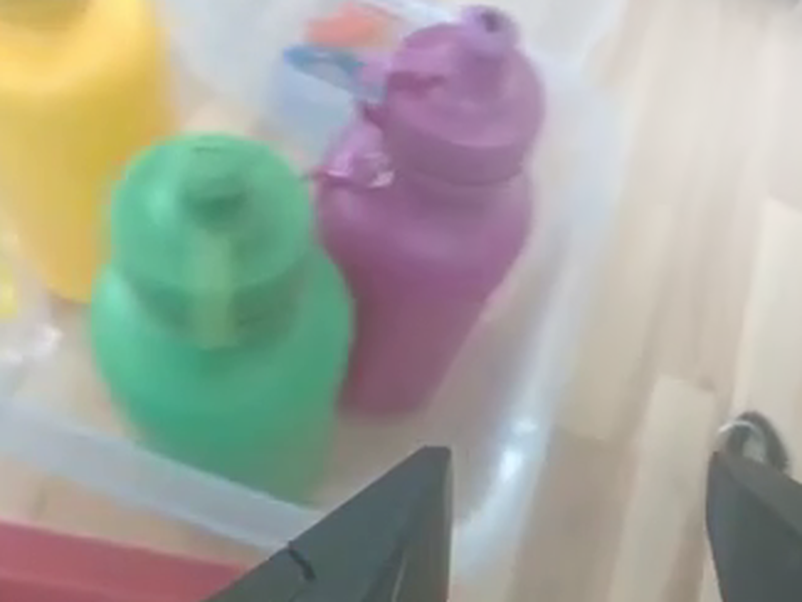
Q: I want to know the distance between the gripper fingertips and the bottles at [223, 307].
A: 10.5 cm
